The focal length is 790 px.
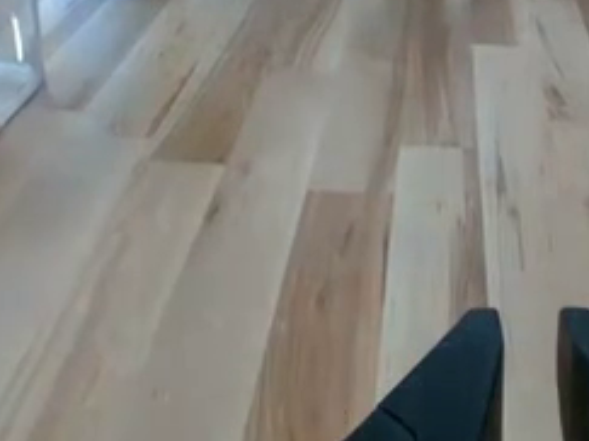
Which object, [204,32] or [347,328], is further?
[204,32]

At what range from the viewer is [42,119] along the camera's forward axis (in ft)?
1.543

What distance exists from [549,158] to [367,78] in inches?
5.40

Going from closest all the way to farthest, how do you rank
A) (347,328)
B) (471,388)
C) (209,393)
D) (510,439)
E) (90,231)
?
(471,388) → (510,439) → (209,393) → (347,328) → (90,231)

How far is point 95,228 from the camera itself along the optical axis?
1.265ft

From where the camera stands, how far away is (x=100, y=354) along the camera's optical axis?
320mm

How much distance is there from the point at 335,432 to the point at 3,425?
113 millimetres

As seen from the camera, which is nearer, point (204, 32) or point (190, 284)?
point (190, 284)

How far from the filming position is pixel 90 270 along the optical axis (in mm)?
361

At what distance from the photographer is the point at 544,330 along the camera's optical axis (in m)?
0.313

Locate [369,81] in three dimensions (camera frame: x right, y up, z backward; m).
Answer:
(0.049, 0.089, -0.500)

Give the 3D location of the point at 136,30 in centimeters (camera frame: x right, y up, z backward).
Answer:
(-10.3, 13.1, -57.0)

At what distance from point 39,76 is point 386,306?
0.944ft

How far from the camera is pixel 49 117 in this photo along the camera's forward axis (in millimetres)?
473

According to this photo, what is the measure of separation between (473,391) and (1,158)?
0.400m

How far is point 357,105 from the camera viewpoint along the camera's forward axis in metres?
0.476

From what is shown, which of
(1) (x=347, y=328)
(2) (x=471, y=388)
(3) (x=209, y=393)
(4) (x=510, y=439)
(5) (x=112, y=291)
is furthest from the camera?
(5) (x=112, y=291)

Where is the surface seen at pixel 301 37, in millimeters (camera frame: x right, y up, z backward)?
(7, 128, -558)

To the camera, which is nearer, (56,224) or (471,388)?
(471,388)

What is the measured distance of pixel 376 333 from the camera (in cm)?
31.9

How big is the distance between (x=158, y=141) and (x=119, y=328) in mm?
144

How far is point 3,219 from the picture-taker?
39.4cm

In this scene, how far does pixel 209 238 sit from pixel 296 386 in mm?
100
